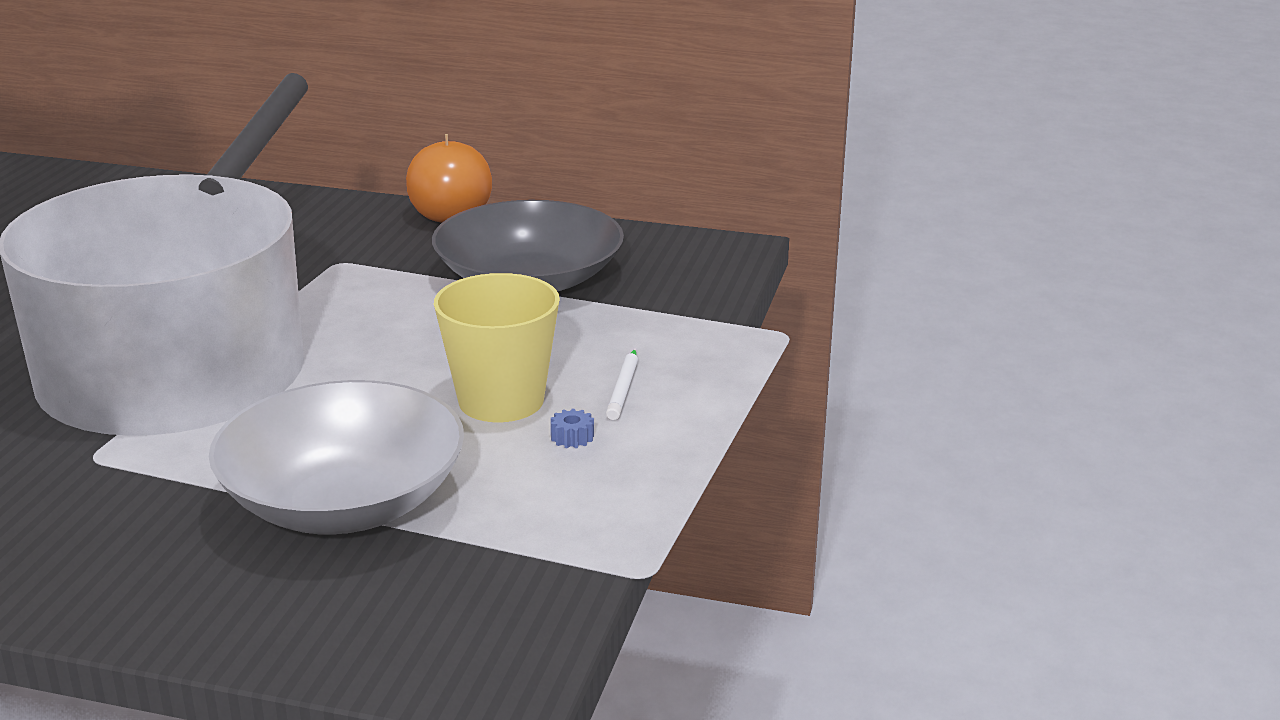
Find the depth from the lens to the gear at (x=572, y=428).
Its depth is about 3.4 ft.

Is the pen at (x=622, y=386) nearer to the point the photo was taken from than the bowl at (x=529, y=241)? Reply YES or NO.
YES

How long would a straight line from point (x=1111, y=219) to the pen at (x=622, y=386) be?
About 7.0 ft apart.

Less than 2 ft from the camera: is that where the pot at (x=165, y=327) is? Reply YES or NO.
NO

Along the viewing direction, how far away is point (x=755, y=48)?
Around 5.1 ft.

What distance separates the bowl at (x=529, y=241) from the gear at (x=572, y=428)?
Somewhere around 1.1 ft.

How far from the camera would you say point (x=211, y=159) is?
It's roughly 5.9 ft from the lens.

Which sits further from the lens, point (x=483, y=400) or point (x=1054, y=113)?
Farther: point (x=1054, y=113)

